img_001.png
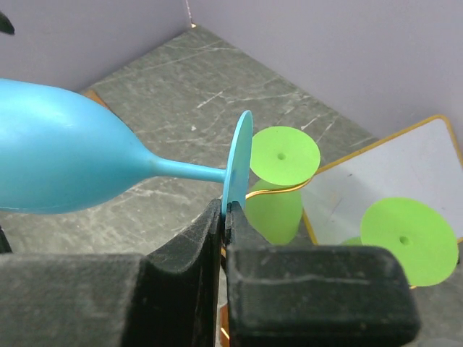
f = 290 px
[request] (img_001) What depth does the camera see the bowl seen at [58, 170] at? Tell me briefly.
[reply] Close to 14.5 cm.
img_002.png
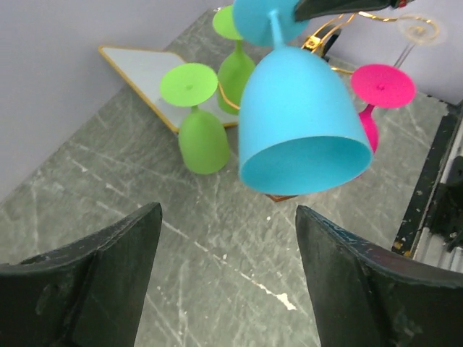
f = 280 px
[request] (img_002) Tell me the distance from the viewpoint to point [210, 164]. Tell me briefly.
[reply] Approximately 46.6 cm.
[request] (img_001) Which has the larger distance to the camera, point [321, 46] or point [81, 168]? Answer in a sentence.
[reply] Point [321, 46] sits farther back.
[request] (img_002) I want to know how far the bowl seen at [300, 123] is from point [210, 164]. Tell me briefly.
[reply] approx 32.1 cm
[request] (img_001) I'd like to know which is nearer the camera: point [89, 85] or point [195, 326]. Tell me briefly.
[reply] Point [195, 326], I think.
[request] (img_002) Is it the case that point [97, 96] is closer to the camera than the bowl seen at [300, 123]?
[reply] No
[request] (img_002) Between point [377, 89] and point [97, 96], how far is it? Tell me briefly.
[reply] Roughly 59.0 cm in a straight line.
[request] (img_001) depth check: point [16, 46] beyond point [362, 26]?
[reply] Yes
